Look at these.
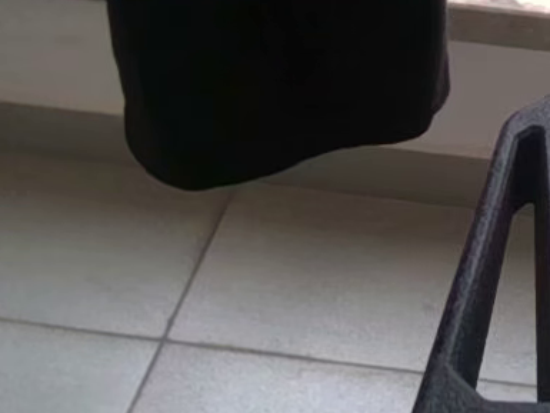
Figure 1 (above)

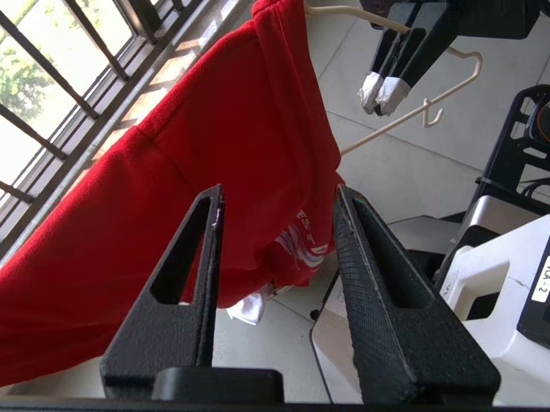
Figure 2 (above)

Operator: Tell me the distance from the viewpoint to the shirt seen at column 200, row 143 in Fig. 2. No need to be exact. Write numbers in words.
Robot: Eighteen centimetres
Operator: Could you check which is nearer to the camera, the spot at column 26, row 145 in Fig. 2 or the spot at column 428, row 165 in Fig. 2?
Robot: The spot at column 26, row 145 in Fig. 2
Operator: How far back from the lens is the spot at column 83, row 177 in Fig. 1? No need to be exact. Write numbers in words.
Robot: One hundred sixteen centimetres
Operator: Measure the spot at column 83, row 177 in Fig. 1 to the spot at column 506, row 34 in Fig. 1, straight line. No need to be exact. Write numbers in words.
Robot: Fifty-four centimetres
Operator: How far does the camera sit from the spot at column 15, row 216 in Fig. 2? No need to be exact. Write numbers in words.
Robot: Eighty-one centimetres
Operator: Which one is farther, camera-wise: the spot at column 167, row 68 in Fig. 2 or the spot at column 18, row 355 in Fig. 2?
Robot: The spot at column 167, row 68 in Fig. 2
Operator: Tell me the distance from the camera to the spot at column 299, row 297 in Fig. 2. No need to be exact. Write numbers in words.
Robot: One hundred two centimetres
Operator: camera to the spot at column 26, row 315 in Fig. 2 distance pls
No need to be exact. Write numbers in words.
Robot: Seventeen centimetres
